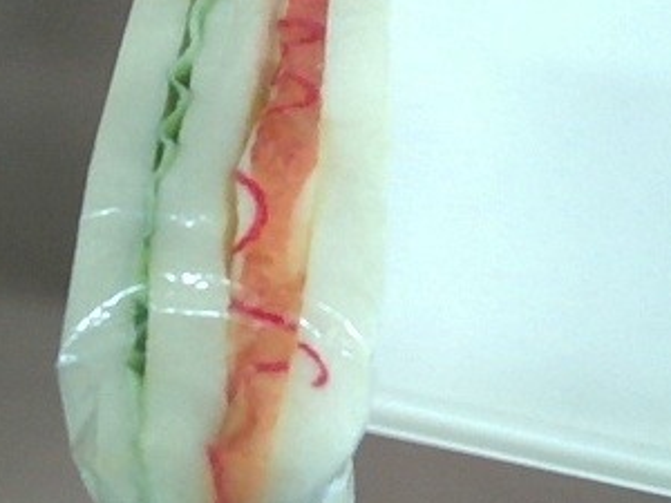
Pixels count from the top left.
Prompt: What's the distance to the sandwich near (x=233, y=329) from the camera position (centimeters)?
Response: 12.4

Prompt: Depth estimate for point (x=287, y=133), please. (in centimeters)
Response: 13.9

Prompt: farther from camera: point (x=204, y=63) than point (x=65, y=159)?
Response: no

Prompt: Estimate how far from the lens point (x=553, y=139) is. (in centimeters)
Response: 36.7

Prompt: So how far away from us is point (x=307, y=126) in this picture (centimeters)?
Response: 14.0

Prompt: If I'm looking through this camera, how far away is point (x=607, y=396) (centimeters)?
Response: 41.6

